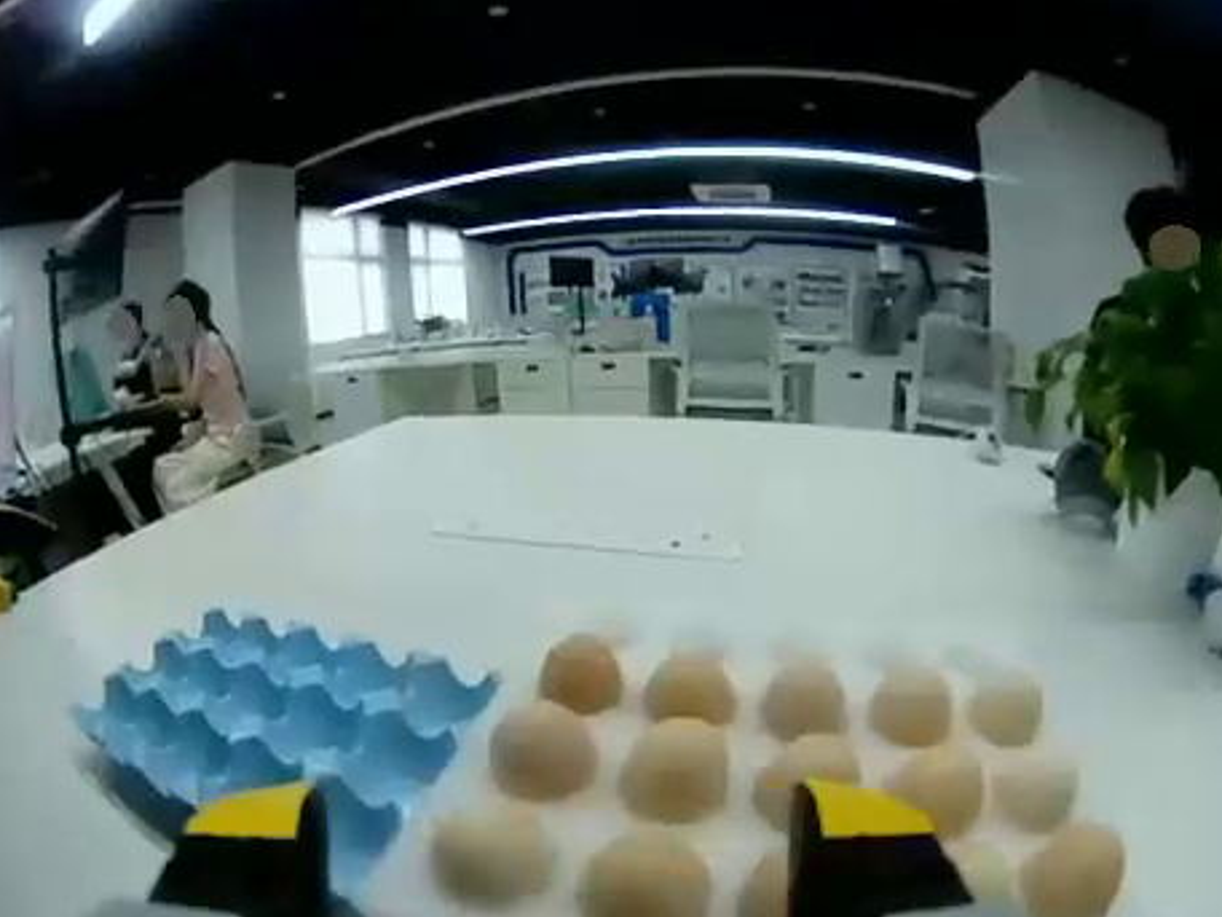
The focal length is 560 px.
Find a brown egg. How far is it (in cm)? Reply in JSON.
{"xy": [580, 671], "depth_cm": 24.9}
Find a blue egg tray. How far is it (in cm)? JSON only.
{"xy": [280, 685], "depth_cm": 26.5}
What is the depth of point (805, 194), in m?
4.936
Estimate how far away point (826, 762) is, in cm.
18.0
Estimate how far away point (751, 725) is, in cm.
22.1
